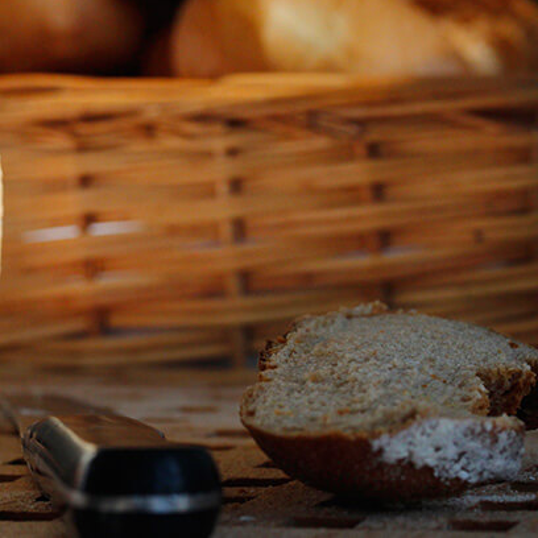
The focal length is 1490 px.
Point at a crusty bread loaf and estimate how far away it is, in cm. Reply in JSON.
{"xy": [306, 27], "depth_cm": 73.5}
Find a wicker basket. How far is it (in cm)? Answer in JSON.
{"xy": [268, 211], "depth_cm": 73.6}
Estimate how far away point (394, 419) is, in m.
0.442
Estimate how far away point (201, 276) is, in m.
0.743
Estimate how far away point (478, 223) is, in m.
0.745
